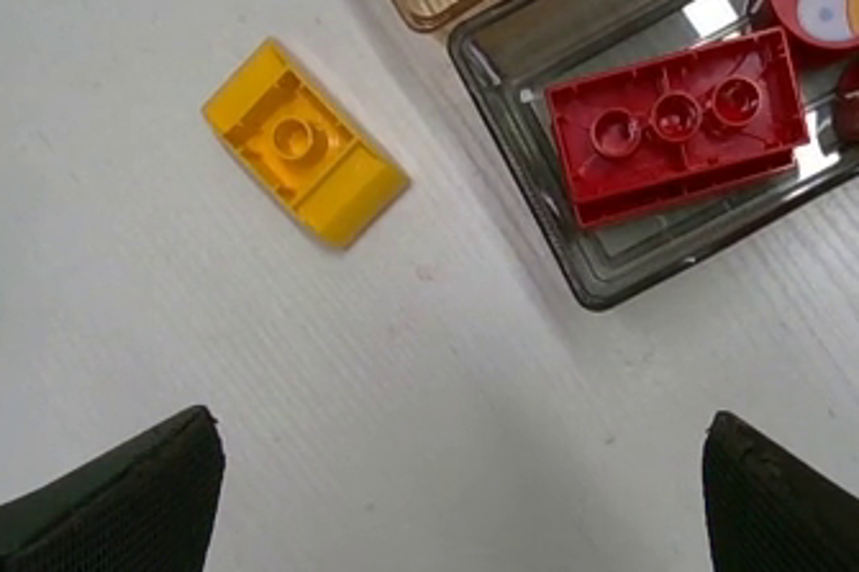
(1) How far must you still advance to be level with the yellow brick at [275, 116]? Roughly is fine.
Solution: 0.16 m more.
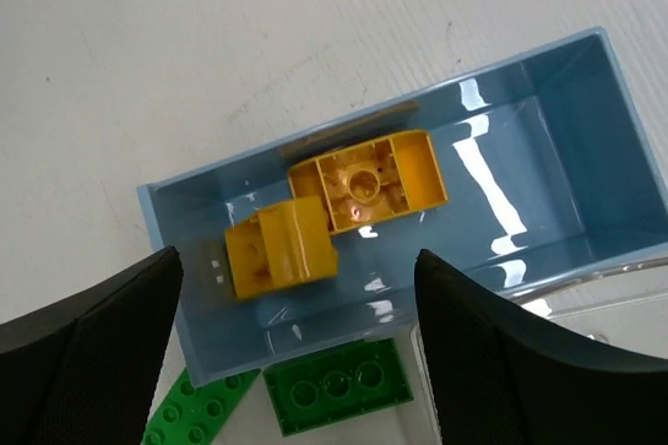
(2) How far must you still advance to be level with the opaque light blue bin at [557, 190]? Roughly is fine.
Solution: 0.06 m more.
